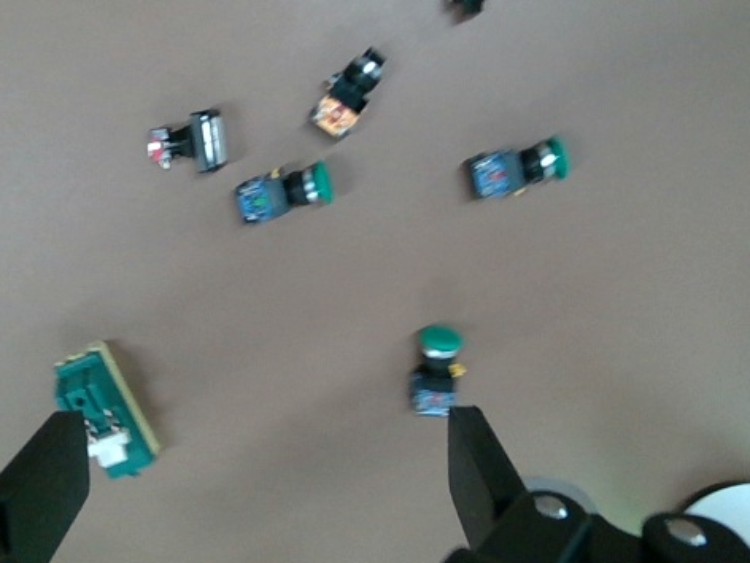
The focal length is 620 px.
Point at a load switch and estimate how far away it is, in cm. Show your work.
Location: (110, 407)
Edge pixels: (72, 355), (135, 474)
Apparent span = sqrt((135 - 72)^2 + (474 - 355)^2) = 135 px
Physical span ≈ 12.5 cm
Distance from the camera = focal length * physical span / apparent span = 620 * 12.5 / 135 = 57.4 cm
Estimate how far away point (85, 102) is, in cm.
53.0
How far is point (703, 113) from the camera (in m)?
0.53
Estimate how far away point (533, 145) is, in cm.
53.7
